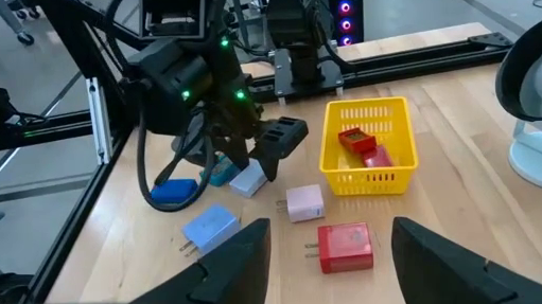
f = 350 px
With x counting up from the image's left edge, would assigning the red block seen at (345, 250)'s x to the light blue block seen at (213, 226) by mistake give an x that is too large or too small?
[a] too small
[b] too large
=> b
Should a person facing the camera turn left to look at the yellow tray seen at (376, 114)?
[a] yes
[b] no
=> a
Suppose the light blue block seen at (213, 226) is dragged straight away from the red block seen at (345, 250). Which way does it move in the camera's view, left or right?
[a] left
[b] right
=> a
